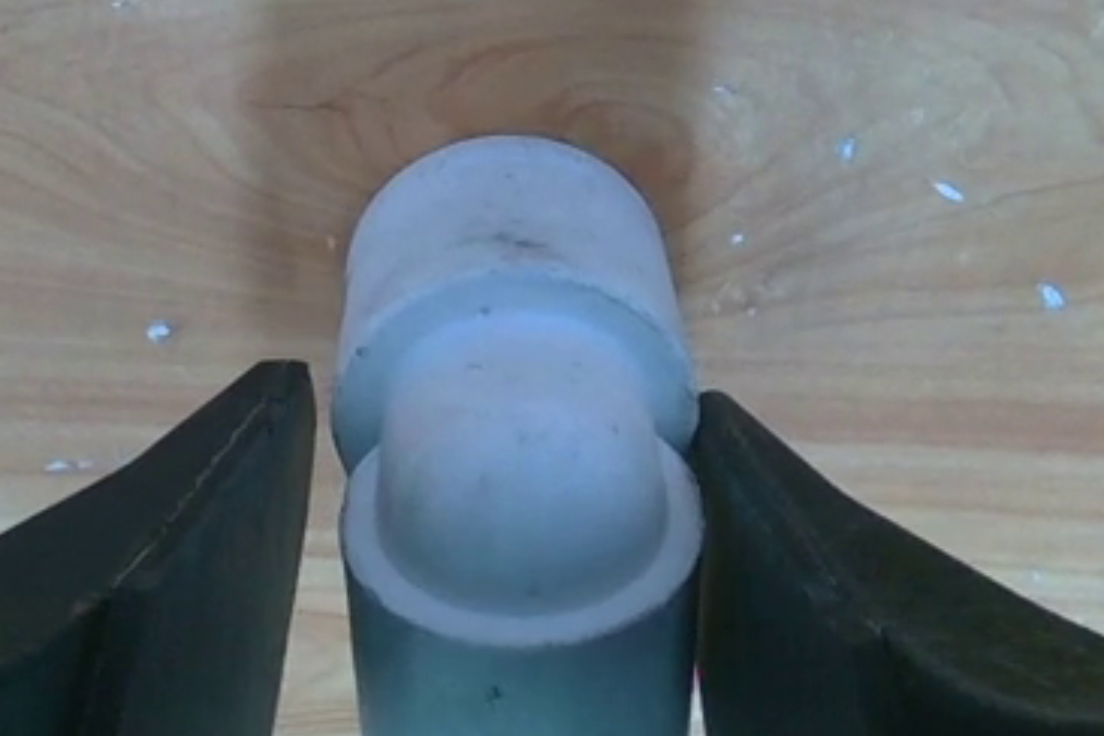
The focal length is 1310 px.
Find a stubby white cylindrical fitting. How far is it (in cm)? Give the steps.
Location: (514, 387)
Opposite edges: (346, 507), (692, 490)
Size in the image = √((692 − 346)² + (507 − 490)²) = 346 px
Physical size ≈ 3.1 cm
Distance = focal length × physical size ÷ size in the image = 1310 × 3.1 ÷ 346 = 11.7 cm
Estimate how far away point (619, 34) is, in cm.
14.0
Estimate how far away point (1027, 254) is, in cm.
15.5
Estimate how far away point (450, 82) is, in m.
0.142
